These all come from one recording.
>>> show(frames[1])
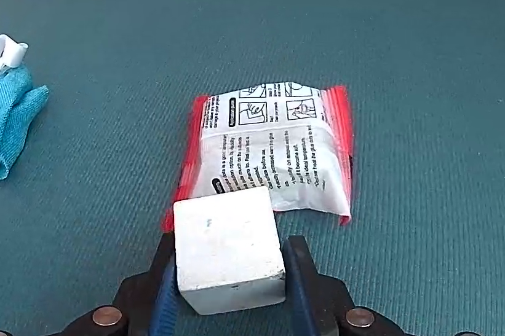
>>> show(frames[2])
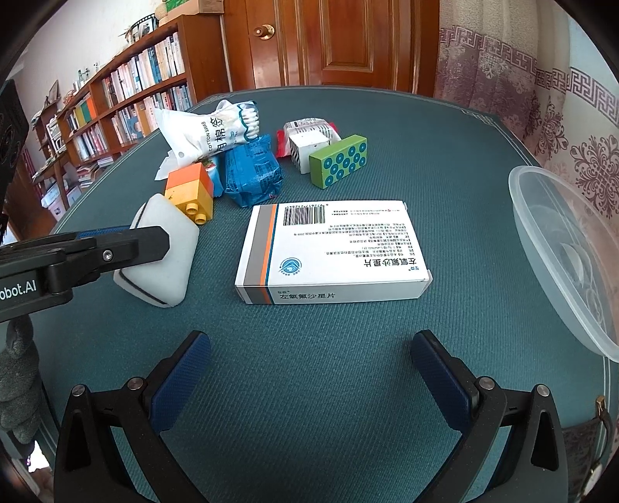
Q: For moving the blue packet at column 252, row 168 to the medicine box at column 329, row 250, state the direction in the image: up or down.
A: Down.
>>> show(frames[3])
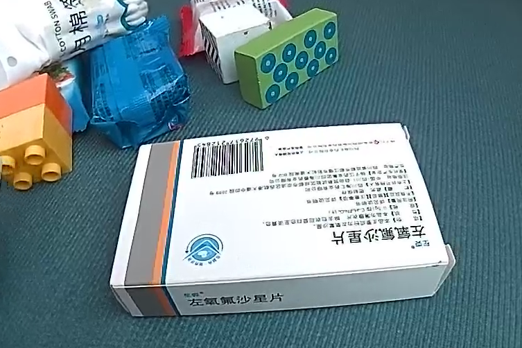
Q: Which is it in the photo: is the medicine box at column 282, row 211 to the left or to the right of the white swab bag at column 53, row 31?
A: Right.
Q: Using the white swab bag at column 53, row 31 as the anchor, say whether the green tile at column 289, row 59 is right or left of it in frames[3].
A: Right.
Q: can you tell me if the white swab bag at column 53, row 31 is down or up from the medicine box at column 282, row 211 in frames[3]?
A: Up.
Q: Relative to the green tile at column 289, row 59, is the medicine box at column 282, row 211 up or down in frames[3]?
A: Down.
